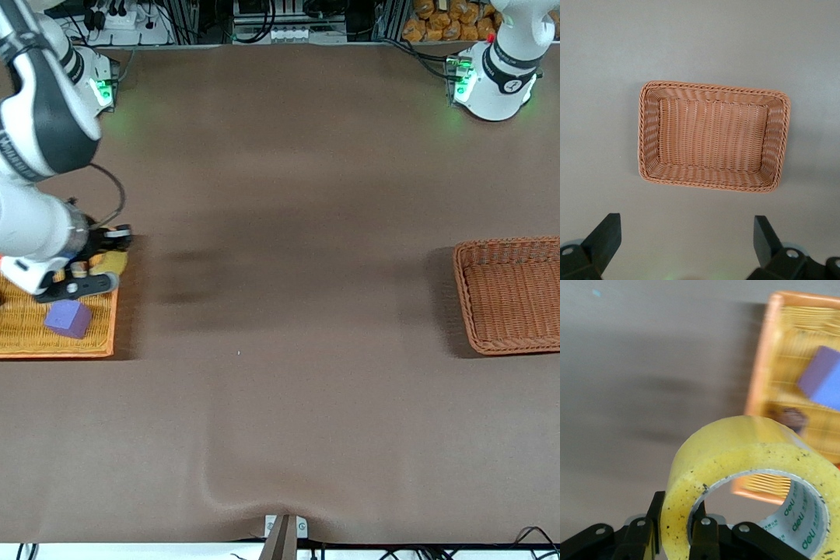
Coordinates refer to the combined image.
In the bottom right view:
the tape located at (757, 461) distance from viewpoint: 0.111 m
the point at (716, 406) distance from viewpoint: 0.378 m
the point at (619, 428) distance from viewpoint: 0.415 m
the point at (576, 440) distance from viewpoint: 0.436 m
